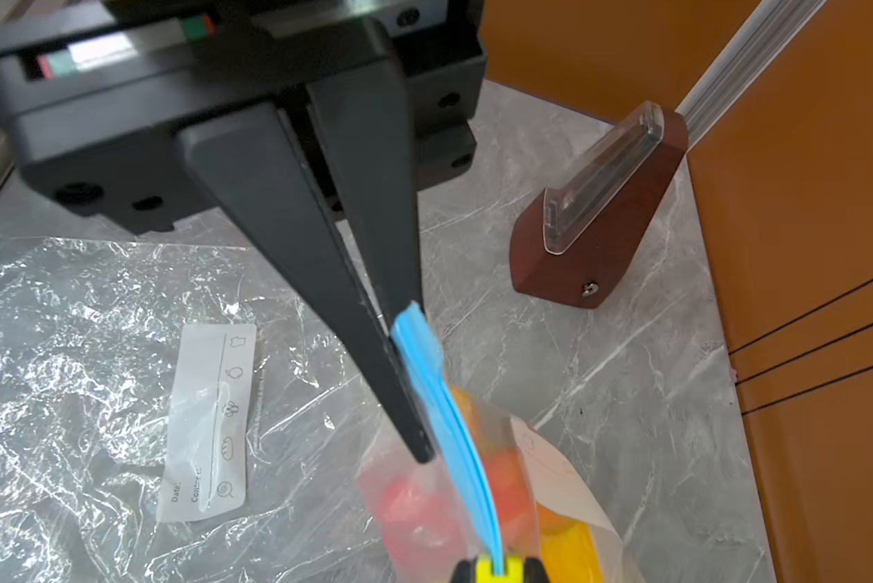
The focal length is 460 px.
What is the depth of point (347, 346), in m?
0.106
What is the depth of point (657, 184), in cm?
38.0
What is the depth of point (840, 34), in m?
0.512
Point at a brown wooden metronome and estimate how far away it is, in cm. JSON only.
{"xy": [577, 237], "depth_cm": 42.8}
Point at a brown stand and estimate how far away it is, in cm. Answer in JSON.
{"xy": [577, 278], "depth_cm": 47.2}
